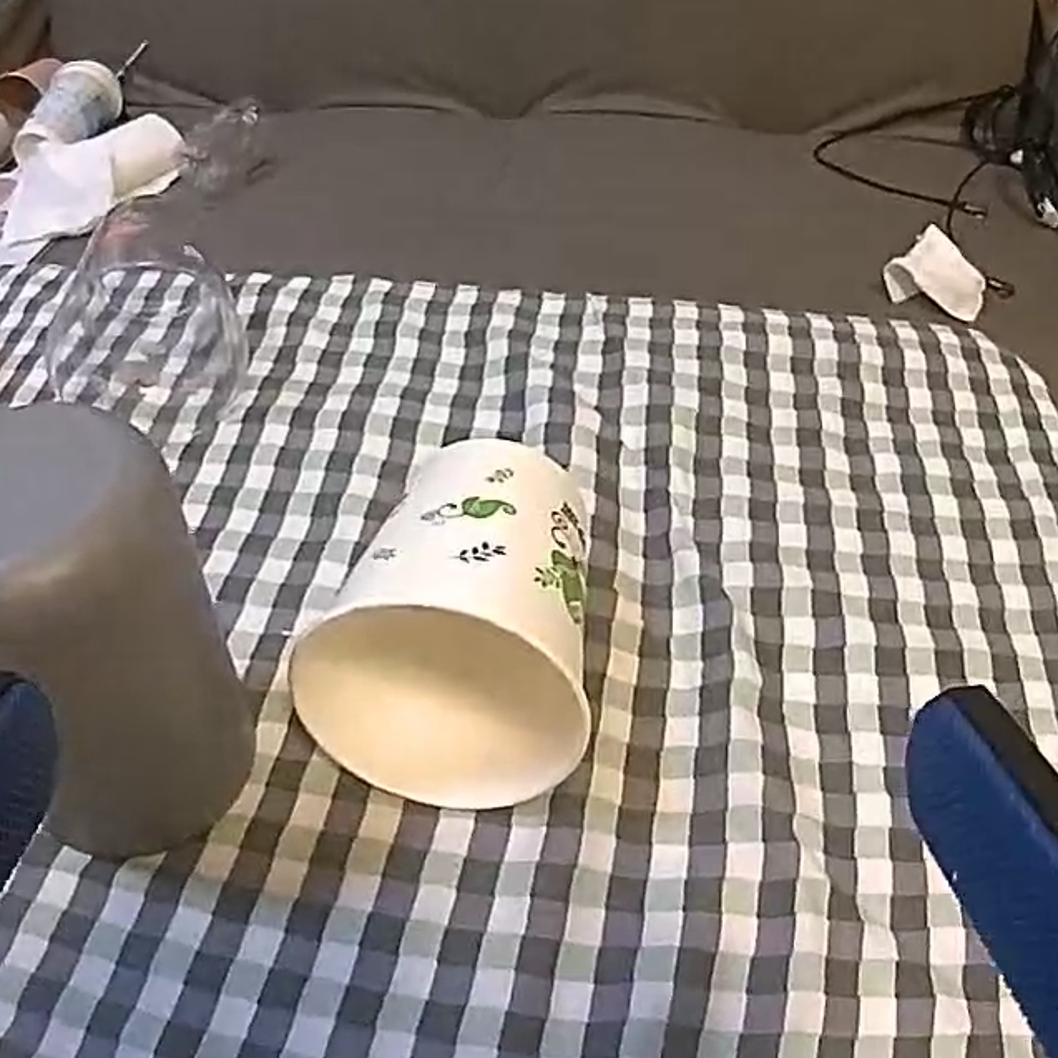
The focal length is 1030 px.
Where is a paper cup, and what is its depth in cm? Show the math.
Location: (445, 685)
Edges: (306, 628), (583, 620)
Span in pixels = sqrt((583 - 306)^2 + (628 - 620)^2) = 277 px
Physical span: about 6.4 cm
Depth = focal length * physical span / span in pixels = 1030 * 6.4 / 277 = 23.8 cm
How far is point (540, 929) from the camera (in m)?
0.221
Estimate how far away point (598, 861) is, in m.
0.234
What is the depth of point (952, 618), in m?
0.292
